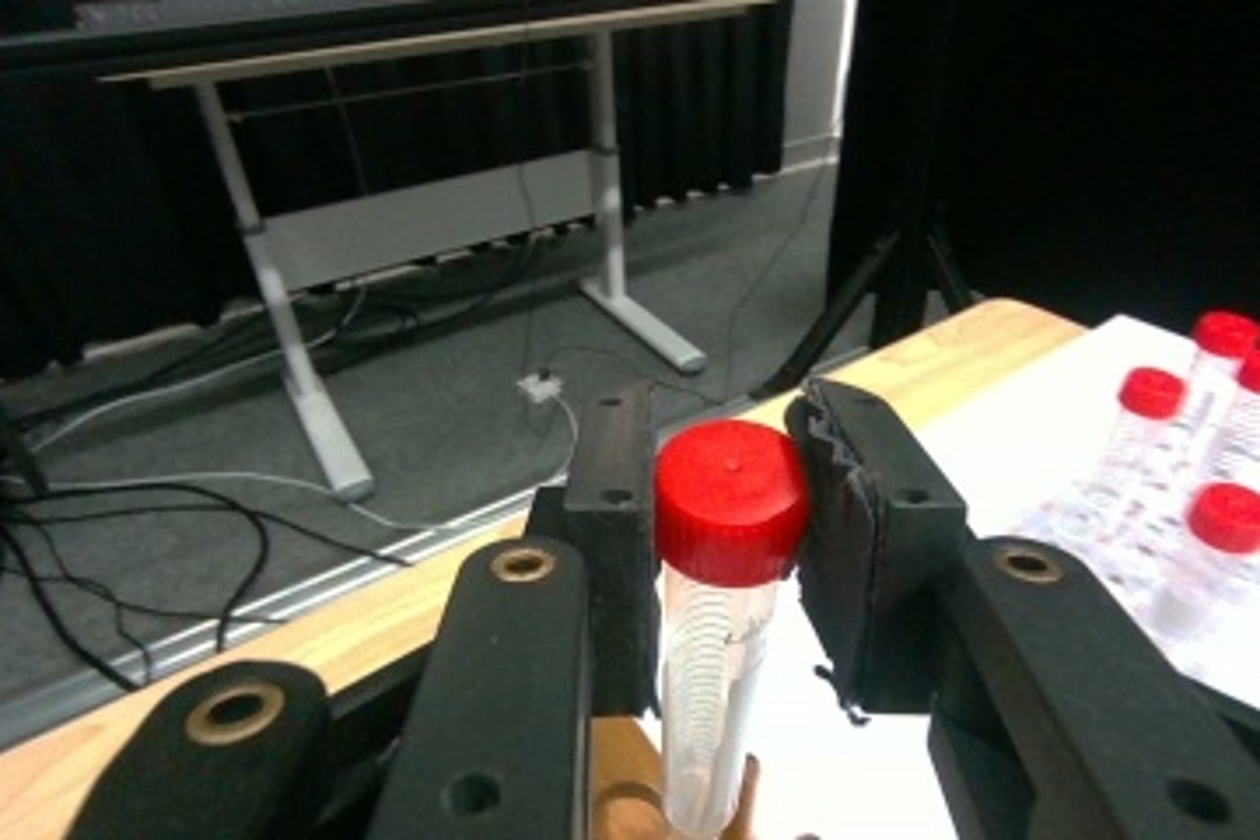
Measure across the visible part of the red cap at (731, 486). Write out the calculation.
Physical span: about 1.9 cm
Opposite edges: (731, 421), (731, 586)
Span in the image = 586 - 421 = 165 px
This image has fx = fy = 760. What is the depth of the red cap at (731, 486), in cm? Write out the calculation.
Depth = focal length * physical span / span in the image = 760 * 1.9 / 165 = 8.8 cm
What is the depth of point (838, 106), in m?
2.73
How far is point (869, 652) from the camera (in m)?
0.08
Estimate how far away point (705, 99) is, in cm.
233.7
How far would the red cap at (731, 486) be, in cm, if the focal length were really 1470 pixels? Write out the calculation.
Depth = focal length * physical span / span in the image = 1470 * 1.9 / 165 = 16.9 cm
